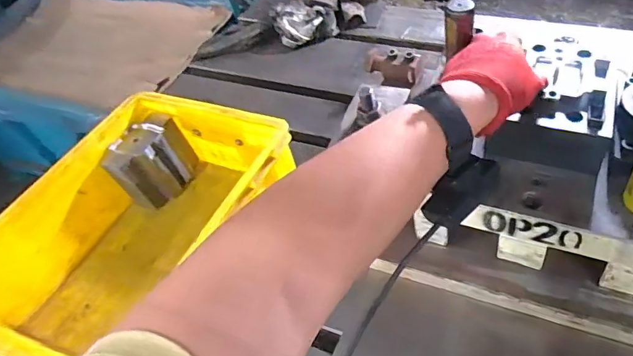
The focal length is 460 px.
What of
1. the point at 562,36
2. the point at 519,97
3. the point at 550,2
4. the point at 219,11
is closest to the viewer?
the point at 519,97

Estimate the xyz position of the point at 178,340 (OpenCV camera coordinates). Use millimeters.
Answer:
(-59, 72, 227)

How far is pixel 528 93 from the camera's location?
37.9cm

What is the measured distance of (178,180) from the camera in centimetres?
74.3

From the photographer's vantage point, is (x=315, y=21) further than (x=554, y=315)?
Yes

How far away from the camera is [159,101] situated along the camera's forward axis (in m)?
0.727

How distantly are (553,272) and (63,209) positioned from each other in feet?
2.075

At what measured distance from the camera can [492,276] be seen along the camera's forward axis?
0.511m

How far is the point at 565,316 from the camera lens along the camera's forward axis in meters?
0.461

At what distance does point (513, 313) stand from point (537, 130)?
7.97 inches

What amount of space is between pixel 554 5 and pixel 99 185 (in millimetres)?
1333

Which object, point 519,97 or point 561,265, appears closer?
point 519,97

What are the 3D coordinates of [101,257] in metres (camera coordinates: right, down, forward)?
(-0.303, 0.111, 0.750)

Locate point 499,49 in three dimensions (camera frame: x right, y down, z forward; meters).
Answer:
(0.163, -0.114, 0.378)

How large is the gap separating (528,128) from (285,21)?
2.126ft

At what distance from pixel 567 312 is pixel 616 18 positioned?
107.9 cm

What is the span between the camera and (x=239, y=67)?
0.967 metres

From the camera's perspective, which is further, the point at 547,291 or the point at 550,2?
the point at 550,2

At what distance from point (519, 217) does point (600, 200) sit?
8.4 centimetres

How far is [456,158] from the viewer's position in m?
0.345

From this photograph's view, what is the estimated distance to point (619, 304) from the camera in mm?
438

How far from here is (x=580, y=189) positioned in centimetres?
42.9

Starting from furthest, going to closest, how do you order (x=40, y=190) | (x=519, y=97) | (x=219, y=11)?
(x=219, y=11)
(x=40, y=190)
(x=519, y=97)
